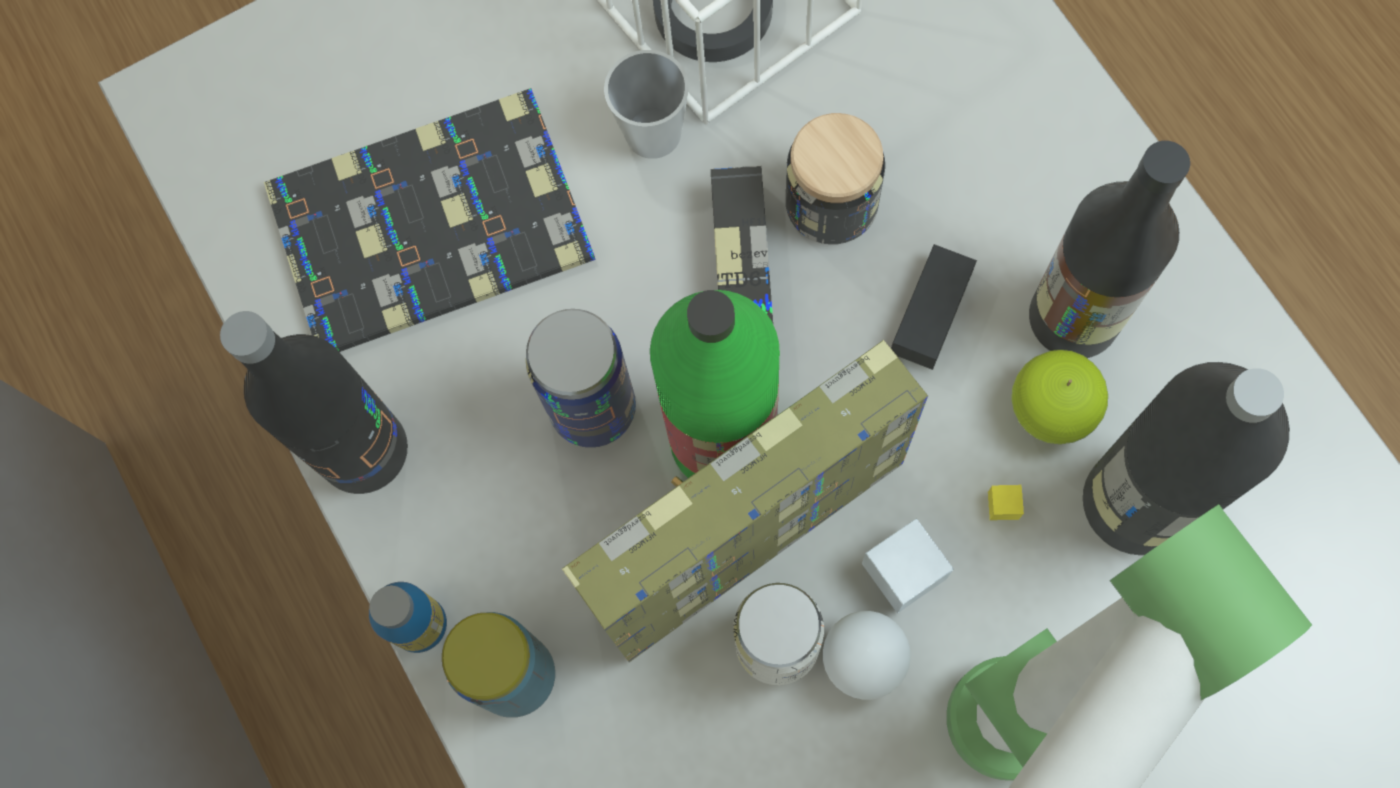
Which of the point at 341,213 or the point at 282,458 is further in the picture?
the point at 282,458

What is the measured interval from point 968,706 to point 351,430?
504mm

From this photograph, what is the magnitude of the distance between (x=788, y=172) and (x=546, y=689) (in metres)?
0.451

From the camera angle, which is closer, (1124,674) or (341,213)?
(1124,674)

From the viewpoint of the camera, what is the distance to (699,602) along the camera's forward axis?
1.173 meters

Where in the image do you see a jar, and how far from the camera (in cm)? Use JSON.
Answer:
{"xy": [778, 633], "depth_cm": 109.5}

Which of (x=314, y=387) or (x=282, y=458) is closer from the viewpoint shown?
(x=314, y=387)

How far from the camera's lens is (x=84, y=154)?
2136mm

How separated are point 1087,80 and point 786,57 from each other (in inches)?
10.35

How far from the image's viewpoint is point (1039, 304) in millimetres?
1225

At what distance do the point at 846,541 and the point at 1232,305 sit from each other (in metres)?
0.380

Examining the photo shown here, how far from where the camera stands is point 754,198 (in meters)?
1.268

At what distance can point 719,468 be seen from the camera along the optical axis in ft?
3.410

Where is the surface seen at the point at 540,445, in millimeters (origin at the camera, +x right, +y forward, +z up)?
(-131, 1256, -42)

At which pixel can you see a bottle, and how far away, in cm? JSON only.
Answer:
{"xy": [407, 617], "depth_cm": 112.6}

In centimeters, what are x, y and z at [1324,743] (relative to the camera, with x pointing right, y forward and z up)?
(47.7, 116.6, -26.7)

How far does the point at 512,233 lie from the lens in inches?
51.08

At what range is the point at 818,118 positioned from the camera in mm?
1220

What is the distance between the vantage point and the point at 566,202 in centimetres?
130.4
